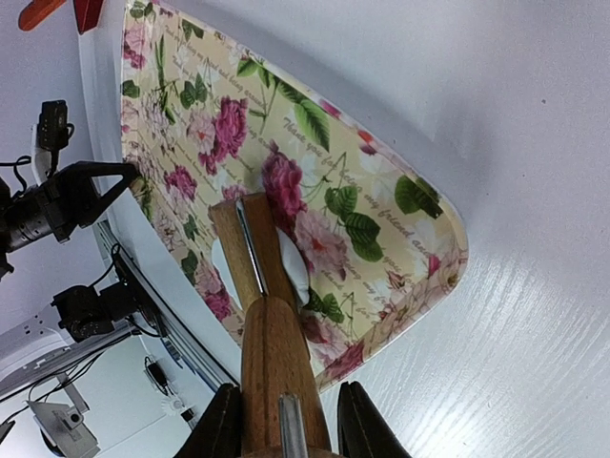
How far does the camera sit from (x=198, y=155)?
19.3cm

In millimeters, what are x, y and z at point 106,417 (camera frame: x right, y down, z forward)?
(-920, 898, 1212)

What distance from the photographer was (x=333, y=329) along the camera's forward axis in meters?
0.164

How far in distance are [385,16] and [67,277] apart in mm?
827

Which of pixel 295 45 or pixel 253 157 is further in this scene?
pixel 253 157

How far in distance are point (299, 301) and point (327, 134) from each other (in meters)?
0.084

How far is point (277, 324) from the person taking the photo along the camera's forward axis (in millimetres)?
123

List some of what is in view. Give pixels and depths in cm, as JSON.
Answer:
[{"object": "roller", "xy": [243, 250], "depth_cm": 14.8}, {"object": "dough", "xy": [294, 268], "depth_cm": 16.0}]

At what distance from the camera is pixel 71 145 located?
50.6 cm

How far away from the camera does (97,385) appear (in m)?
1.140

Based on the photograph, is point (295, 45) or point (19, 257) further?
point (19, 257)

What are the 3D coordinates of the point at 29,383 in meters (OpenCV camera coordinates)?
(-0.668, 0.380, 0.562)

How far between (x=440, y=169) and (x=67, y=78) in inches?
25.16

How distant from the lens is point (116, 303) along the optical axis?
1.612ft

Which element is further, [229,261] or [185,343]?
[185,343]

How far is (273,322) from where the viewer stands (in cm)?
12.4

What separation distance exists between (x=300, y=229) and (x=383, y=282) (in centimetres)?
4.8

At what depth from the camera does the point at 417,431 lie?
0.495ft
